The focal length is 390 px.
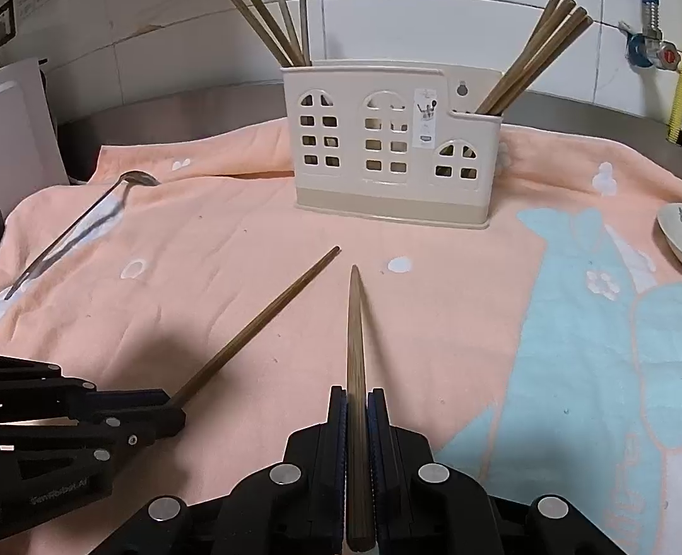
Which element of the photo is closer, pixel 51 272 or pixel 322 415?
pixel 322 415

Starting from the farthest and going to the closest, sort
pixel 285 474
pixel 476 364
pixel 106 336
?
pixel 106 336 → pixel 476 364 → pixel 285 474

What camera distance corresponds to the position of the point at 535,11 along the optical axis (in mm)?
320

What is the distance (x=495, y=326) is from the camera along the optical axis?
0.777 feet

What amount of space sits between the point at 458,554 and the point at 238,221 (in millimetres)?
351

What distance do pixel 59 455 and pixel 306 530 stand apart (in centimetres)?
10.9

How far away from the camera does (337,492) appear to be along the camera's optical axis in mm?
73

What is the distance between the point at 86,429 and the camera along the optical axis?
0.129 metres

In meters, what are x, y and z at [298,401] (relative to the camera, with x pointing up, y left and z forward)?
(-0.066, 0.023, 0.198)

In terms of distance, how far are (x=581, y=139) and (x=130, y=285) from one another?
48.7 centimetres

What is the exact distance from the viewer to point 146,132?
0.487 meters

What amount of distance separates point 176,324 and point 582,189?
1.470 ft

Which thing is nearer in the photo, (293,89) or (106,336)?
(106,336)

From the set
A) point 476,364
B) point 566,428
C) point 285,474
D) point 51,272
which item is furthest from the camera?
point 51,272

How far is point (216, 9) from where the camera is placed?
392 millimetres

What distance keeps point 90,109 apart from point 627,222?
784 mm

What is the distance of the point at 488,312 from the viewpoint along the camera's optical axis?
9.78 inches

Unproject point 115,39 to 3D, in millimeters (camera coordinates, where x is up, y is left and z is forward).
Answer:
(360, 336, 427)

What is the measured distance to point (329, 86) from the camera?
299mm

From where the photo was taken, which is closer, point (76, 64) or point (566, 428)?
point (566, 428)

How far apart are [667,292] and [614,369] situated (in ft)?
0.443

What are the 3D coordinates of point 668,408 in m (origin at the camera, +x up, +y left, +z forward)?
(-0.076, -0.200, 0.163)

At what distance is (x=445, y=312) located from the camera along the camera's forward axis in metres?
0.251
